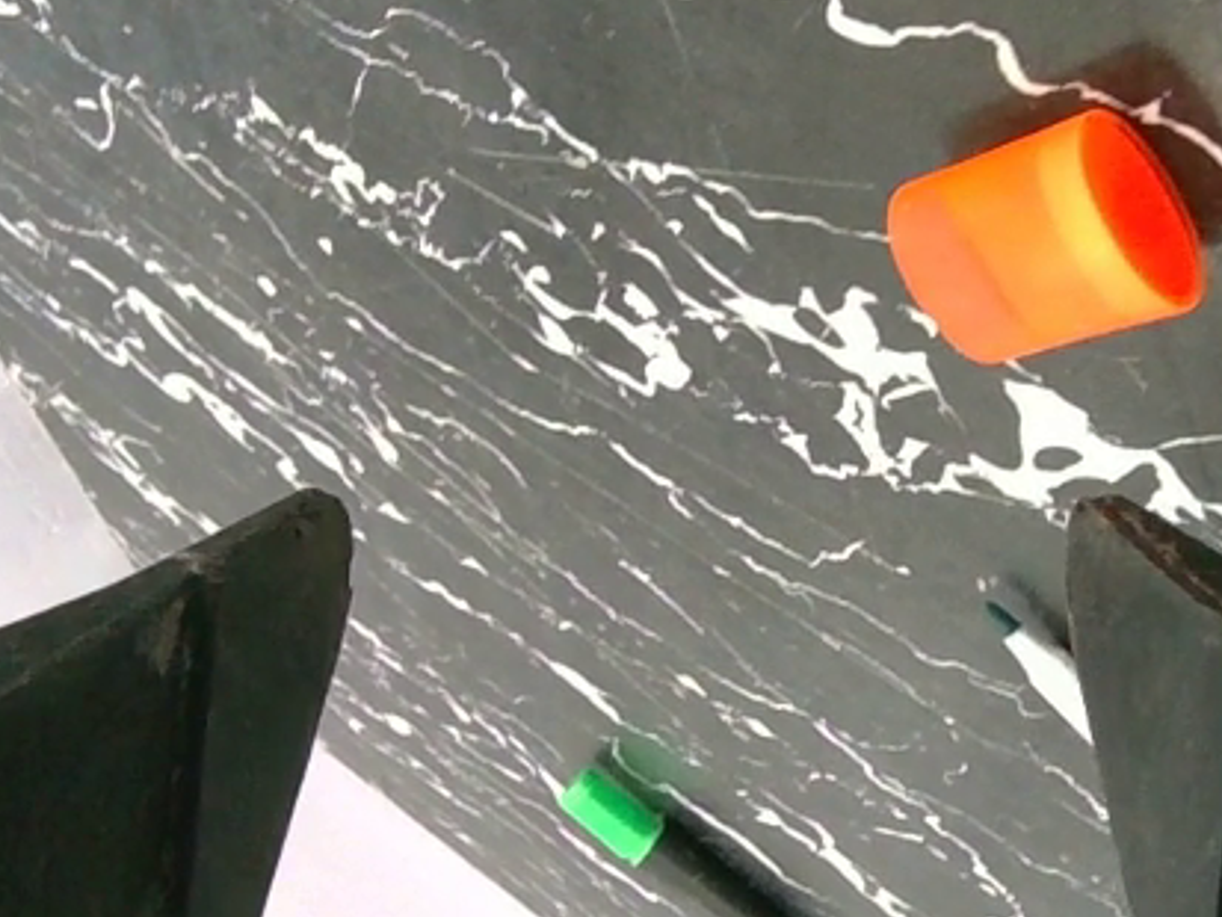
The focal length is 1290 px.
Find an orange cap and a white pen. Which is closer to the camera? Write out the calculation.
Orange cap: pixel (1042, 235), depth ~ 14.5 cm
White pen: pixel (1042, 658), depth ~ 22.2 cm
Compare the depths: 14.5 < 22.2
Closer to the camera: orange cap
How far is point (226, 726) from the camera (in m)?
0.114
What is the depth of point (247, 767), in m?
0.118
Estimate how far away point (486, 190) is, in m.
0.239
